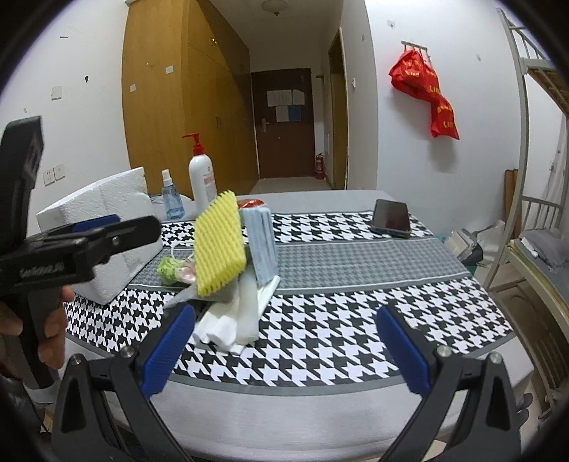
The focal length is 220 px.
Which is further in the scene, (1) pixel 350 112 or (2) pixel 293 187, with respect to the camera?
(2) pixel 293 187

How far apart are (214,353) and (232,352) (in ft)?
0.062

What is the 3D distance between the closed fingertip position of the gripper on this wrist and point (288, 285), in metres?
0.142

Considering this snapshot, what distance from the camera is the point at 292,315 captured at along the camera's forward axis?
0.739 feet

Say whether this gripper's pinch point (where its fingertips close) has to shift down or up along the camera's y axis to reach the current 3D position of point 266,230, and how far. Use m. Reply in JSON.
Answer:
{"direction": "up", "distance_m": 0.050}

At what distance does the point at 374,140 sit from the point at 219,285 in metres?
1.382

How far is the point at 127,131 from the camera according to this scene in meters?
1.238

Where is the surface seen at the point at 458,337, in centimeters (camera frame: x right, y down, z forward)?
(18.5, 10.2, 16.1)

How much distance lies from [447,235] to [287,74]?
3.485 m

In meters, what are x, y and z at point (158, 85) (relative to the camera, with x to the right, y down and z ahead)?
(-0.919, -1.141, 1.070)

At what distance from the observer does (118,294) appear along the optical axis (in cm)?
25.8

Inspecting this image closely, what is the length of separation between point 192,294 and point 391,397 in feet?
0.693

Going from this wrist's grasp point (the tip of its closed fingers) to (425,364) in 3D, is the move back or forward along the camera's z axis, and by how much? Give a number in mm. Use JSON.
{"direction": "back", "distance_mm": 71}

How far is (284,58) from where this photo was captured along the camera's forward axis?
279.3cm

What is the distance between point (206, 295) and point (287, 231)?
0.222 m

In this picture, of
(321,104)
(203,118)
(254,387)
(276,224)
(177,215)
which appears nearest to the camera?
(254,387)

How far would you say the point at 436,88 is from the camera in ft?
2.697

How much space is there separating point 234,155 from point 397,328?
2687 millimetres

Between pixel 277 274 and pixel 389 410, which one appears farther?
pixel 277 274

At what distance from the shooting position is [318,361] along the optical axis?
0.173 m

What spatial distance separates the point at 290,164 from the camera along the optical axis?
3.802m

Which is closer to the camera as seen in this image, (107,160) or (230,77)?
(107,160)

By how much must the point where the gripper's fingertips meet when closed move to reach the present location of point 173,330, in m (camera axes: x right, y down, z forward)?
(-0.051, 0.003, -0.046)

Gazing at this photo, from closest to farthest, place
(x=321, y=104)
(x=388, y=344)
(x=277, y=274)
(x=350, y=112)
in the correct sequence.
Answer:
(x=388, y=344) → (x=277, y=274) → (x=350, y=112) → (x=321, y=104)

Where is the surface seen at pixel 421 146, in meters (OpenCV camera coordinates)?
(0.890, -0.624, 1.121)

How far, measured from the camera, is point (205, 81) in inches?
56.30

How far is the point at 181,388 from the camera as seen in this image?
0.481 feet
